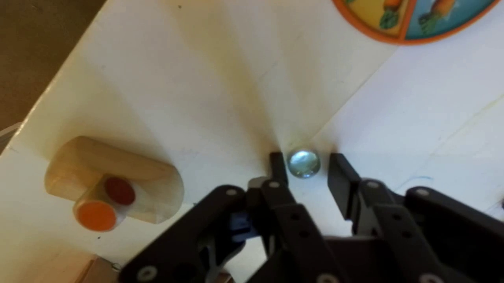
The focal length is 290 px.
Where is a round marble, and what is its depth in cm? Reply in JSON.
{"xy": [304, 164], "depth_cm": 16.7}
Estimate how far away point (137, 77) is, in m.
0.145
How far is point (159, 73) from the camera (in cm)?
14.5
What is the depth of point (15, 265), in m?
0.191
